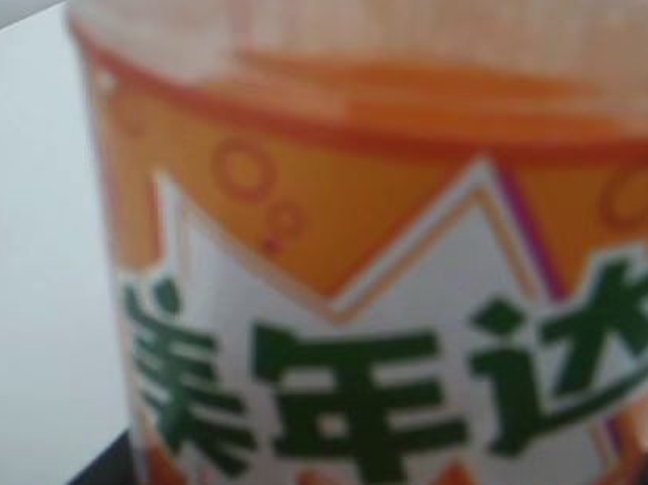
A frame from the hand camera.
[request] Range to the point at (x=105, y=414) (cm)?
[reply] 21.8
[request] Checking: how far is the point at (x=47, y=481) from the point at (x=105, y=414) (cm)?
[reply] 2.3
[request] Depth to the point at (x=36, y=228), please. Measure in cm.
[reply] 28.8
[request] Please identify which of the point at (x=63, y=311) and the point at (x=47, y=481) is nearest the camera.
[reply] point at (x=47, y=481)
